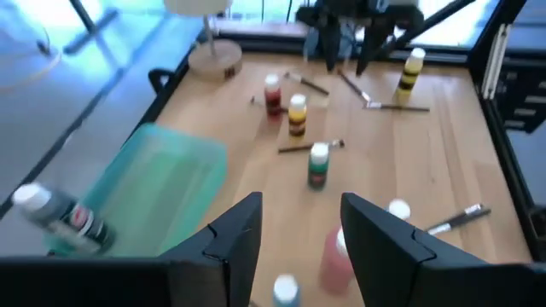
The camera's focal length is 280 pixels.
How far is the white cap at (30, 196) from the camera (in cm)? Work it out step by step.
True size ≈ 3.5 cm
Opposite edges: (19, 188), (43, 206)
Apparent size = √((43 − 19)² + (206 − 188)²) = 30 px
Distance = focal length × true size / apparent size = 280 × 3.5 / 30 = 32.7 cm
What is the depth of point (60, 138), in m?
1.787
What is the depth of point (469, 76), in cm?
66.6
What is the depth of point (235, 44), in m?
0.745
